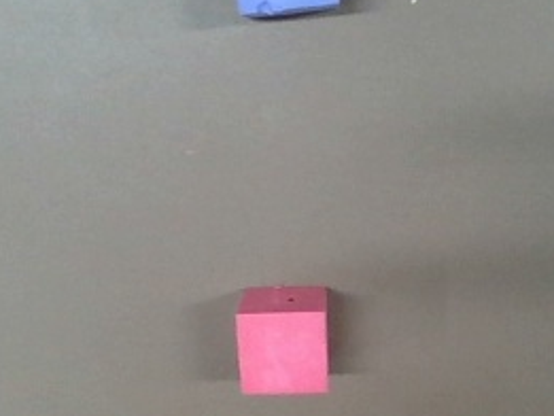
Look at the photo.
Looking at this photo, what's the depth of the pinkish-red cube? Write "absent" for anything that's not in the picture.
21.8 inches
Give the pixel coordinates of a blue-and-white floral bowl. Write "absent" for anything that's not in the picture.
absent
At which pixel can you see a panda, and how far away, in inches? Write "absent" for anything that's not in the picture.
absent
